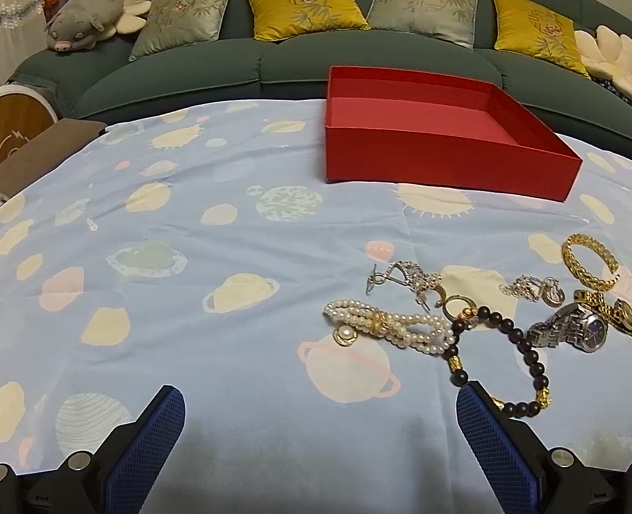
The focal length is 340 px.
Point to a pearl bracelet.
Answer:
(385,326)

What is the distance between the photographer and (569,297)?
184 mm

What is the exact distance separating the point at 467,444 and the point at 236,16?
5.060ft

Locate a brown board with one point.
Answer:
[42,157]

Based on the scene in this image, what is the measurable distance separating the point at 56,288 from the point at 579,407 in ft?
1.19

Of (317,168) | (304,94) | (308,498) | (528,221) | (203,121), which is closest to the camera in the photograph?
(308,498)

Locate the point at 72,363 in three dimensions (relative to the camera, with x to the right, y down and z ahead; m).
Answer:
(-0.151, 0.060, 0.161)

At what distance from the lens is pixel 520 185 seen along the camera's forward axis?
0.859ft

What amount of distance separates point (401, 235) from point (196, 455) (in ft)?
0.61

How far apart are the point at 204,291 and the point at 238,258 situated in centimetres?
3.3

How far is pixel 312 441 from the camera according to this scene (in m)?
0.13

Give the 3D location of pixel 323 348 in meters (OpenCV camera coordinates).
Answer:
(0.004, 0.047, 0.169)

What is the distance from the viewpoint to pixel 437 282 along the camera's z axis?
198 mm

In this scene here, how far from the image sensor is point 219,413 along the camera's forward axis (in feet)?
0.47

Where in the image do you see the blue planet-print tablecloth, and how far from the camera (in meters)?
(211, 266), 0.217 meters

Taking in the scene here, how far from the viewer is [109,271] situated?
0.716 ft

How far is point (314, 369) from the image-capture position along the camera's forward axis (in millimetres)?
161

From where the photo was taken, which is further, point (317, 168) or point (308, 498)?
point (317, 168)

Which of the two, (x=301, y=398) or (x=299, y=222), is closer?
(x=301, y=398)

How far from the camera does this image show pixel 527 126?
0.33 metres
